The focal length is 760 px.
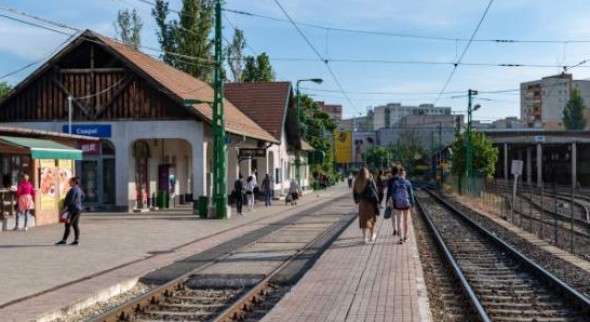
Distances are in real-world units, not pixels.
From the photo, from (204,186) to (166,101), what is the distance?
395cm

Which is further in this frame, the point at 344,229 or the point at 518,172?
the point at 518,172

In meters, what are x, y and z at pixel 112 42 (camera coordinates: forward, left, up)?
(32.91, 7.80, 5.06)

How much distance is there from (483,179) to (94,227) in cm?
2523

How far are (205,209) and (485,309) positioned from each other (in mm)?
18215

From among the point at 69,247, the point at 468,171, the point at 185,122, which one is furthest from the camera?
the point at 468,171

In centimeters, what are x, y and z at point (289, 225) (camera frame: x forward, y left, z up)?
(2468, 19, -210)

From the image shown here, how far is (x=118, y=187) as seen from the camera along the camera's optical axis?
105 feet

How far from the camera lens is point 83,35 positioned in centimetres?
3225

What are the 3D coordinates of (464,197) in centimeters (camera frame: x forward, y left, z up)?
(5182, -1166, -250)

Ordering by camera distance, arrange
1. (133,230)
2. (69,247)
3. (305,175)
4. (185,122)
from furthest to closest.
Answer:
(305,175), (185,122), (133,230), (69,247)

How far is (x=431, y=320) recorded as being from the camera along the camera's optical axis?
8.44m

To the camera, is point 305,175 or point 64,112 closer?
point 64,112

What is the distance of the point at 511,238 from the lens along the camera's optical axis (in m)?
21.6

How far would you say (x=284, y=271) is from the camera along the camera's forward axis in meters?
13.4

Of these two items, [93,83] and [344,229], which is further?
[93,83]

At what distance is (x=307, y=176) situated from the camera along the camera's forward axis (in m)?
72.1

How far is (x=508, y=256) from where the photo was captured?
1675 centimetres

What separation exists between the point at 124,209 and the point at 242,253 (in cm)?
1672

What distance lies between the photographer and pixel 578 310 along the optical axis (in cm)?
997

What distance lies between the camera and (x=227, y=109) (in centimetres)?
4241

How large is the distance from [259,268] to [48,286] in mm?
3872

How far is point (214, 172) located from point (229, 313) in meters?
19.2
